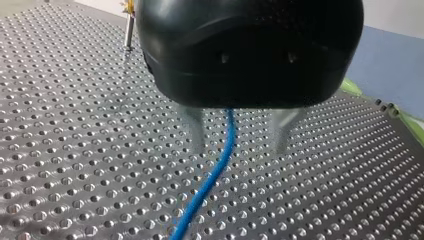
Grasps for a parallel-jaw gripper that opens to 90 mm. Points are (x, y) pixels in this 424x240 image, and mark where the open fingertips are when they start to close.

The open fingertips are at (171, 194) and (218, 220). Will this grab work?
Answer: Yes

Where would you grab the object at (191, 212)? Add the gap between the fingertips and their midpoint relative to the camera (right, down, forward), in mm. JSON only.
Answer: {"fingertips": [[194, 182], [222, 196]], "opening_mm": 31, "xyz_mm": [-6, 61, 296]}

